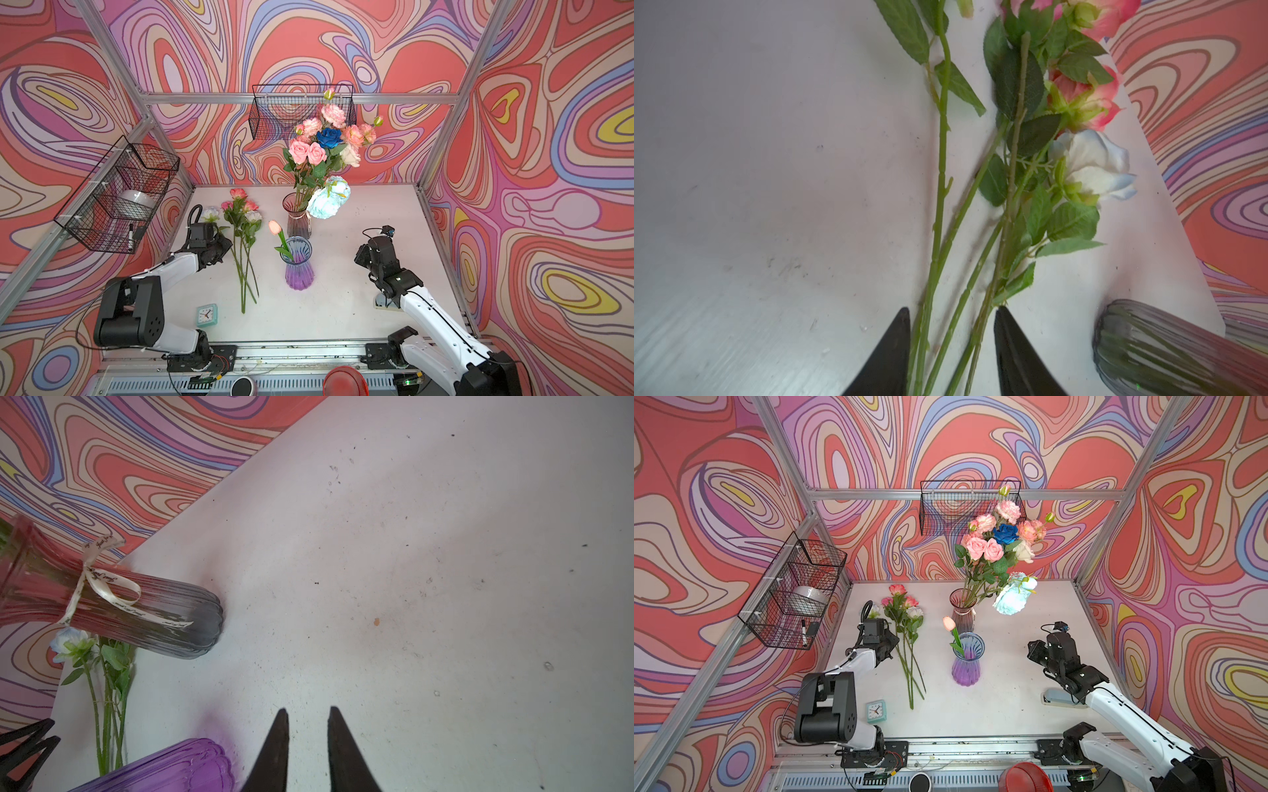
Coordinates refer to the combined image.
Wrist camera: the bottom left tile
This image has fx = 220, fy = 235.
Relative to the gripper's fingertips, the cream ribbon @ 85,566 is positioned 8.3 inches left, 0.5 inches up and 5.7 inches forward.
